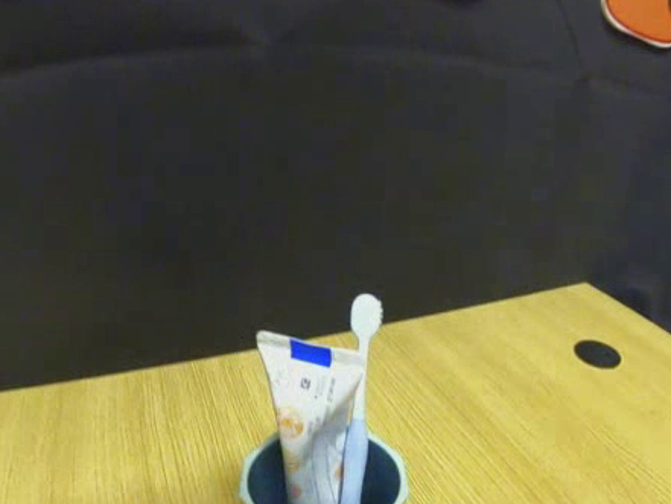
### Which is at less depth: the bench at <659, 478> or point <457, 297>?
The bench at <659, 478>

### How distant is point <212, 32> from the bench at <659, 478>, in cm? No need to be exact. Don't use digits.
Forty-six centimetres

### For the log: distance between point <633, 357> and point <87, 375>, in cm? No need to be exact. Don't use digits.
Fifty-two centimetres

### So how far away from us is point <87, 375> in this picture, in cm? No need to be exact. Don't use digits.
Thirty-five centimetres

